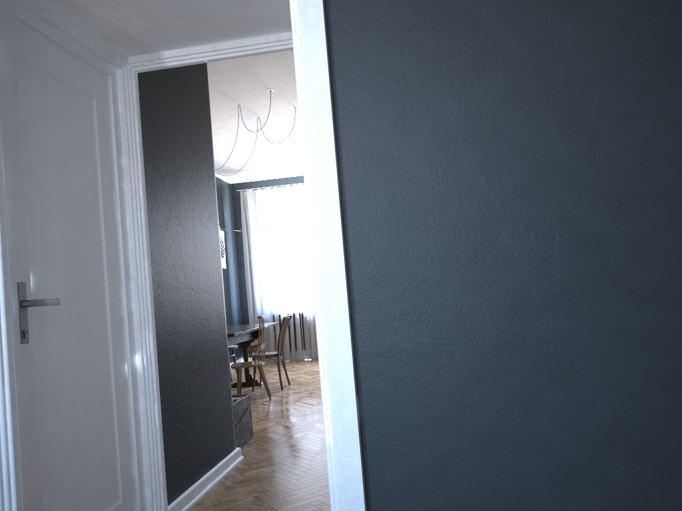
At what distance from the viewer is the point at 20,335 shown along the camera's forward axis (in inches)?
78.7

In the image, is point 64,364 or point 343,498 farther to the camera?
point 64,364

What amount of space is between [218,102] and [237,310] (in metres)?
4.40

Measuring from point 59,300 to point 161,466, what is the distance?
3.29 feet

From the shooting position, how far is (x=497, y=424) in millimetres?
1577

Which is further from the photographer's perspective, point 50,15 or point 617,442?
point 50,15

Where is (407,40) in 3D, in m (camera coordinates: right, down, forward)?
(0.18, -0.62, 1.64)

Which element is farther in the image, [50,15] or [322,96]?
[50,15]

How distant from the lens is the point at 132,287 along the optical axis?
2725 millimetres

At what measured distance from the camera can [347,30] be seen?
1672 mm

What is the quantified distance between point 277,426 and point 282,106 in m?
3.25

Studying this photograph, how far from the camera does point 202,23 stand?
8.21 feet

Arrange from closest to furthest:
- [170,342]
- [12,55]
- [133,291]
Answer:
[12,55], [133,291], [170,342]

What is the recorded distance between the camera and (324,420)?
1.65 m

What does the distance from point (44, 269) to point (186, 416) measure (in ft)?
4.29

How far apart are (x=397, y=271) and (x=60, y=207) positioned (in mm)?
1435

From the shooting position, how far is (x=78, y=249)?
2.39 meters

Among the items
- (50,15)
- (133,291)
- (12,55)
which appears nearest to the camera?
(12,55)

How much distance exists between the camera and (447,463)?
159cm

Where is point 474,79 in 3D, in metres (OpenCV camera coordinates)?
(0.36, -0.51, 1.61)

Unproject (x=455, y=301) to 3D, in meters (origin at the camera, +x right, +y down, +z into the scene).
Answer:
(0.31, 0.10, 1.60)

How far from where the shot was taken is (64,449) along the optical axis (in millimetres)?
2193

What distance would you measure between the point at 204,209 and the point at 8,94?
1696 millimetres
